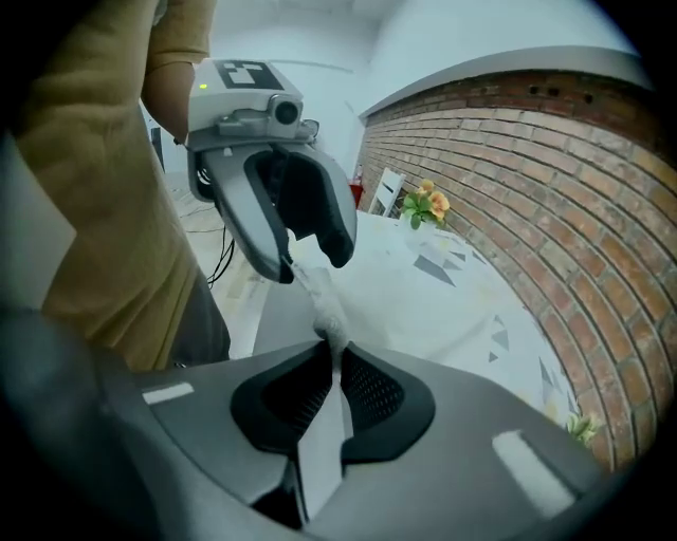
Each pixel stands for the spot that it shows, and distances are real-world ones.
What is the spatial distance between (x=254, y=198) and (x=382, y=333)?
18.3 centimetres

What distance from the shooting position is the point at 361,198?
5.953ft

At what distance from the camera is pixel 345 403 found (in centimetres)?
11.4

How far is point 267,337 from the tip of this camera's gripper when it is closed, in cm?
8.4

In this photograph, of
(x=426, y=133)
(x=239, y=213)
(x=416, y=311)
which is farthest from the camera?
(x=426, y=133)

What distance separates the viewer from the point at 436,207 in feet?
0.95

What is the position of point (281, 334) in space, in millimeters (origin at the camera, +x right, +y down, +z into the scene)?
(-62, 73, 153)

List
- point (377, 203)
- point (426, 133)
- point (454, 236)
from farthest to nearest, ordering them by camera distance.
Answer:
point (377, 203)
point (426, 133)
point (454, 236)

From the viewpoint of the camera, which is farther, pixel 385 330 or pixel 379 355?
pixel 385 330

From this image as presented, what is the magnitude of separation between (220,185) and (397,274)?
0.27 m

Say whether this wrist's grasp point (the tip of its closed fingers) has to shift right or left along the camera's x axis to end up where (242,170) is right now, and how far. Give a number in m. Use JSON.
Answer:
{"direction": "left", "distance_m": 0.051}

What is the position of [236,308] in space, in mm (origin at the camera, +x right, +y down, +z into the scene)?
(-650, 269, 863)

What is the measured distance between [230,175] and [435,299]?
0.974 ft

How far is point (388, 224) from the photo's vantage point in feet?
1.43

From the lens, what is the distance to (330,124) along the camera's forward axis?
6.024 ft

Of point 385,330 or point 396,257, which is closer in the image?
point 385,330

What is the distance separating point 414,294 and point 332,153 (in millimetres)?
2524

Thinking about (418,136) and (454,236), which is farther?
(418,136)

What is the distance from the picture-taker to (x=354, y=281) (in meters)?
0.23

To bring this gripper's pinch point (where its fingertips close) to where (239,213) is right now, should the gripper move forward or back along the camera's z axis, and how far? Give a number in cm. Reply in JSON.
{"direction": "back", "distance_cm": 3.8}

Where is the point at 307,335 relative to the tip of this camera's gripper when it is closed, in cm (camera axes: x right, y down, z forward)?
(-2.9, 2.2, 5.1)

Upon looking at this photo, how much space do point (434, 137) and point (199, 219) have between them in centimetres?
235.2

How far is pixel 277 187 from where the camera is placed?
0.12 metres

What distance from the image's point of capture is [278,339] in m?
0.15

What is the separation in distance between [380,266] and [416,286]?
7.1cm

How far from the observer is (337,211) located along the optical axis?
0.10 metres

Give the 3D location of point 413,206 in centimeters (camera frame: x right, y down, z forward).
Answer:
(15.0, -12.2, 30.6)
